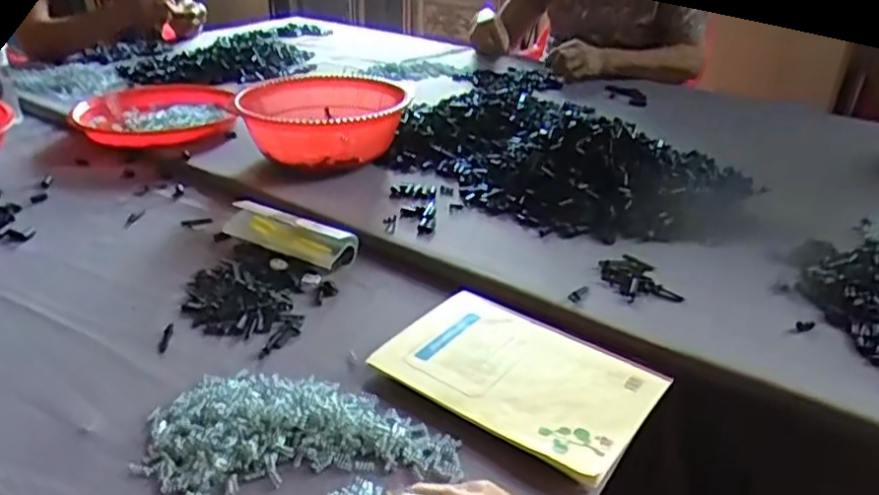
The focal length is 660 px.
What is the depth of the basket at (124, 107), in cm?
109.1
